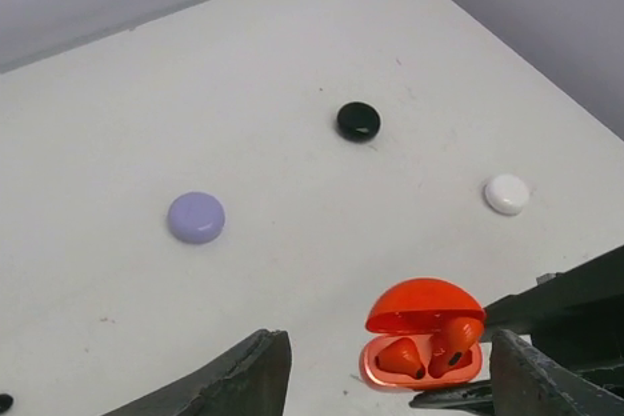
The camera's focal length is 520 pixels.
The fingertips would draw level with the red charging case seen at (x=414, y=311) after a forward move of 33 mm.
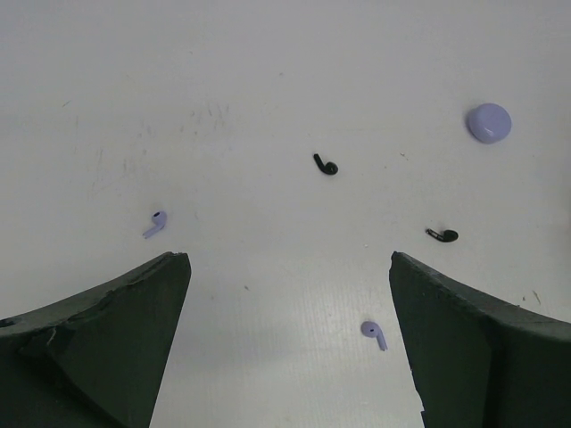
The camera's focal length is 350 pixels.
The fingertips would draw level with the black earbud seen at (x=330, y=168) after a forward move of 214 mm.
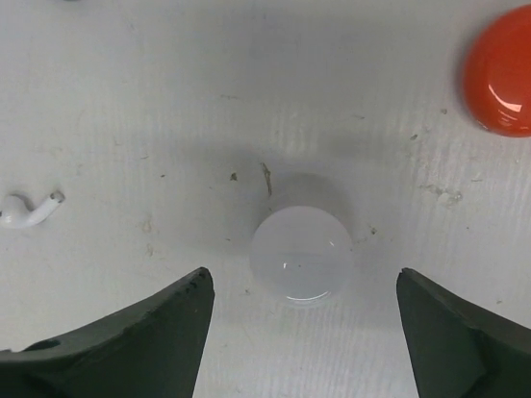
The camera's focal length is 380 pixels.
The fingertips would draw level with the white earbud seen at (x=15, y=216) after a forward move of 45 mm.
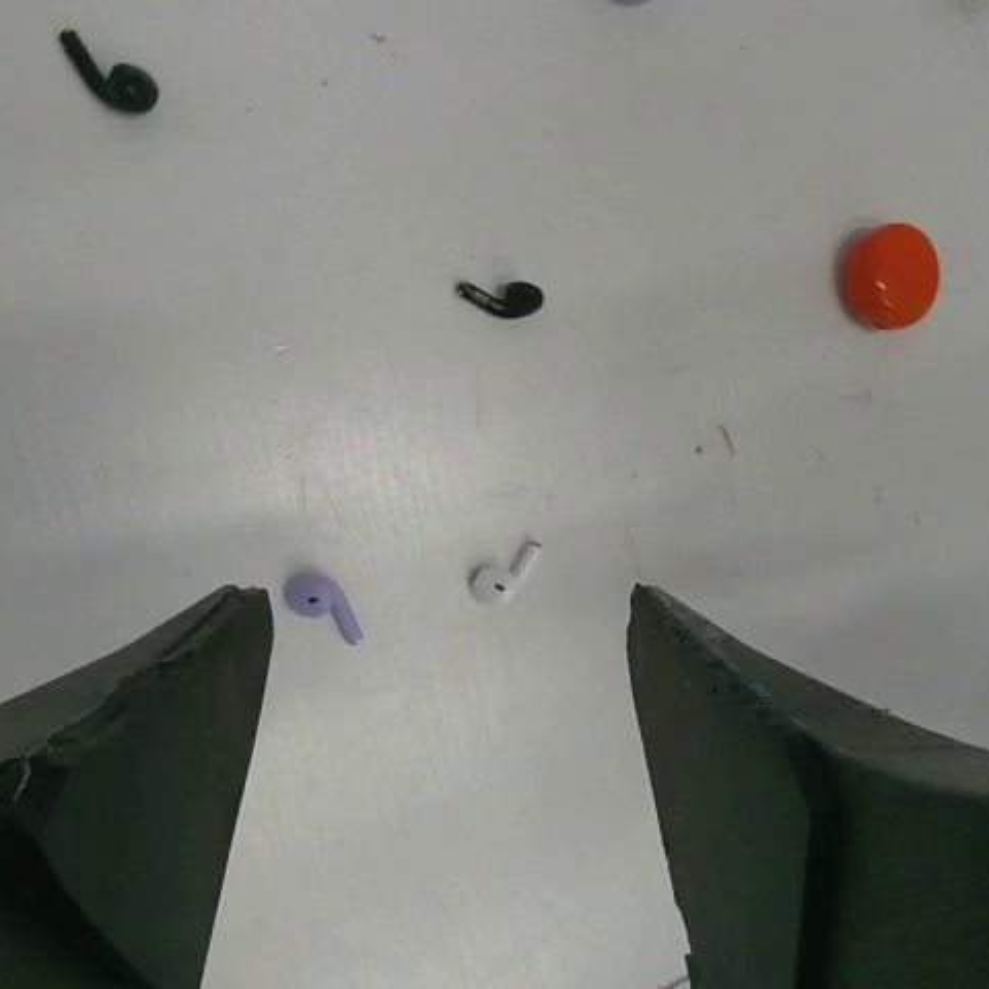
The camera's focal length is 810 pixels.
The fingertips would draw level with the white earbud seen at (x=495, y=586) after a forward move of 96 mm.
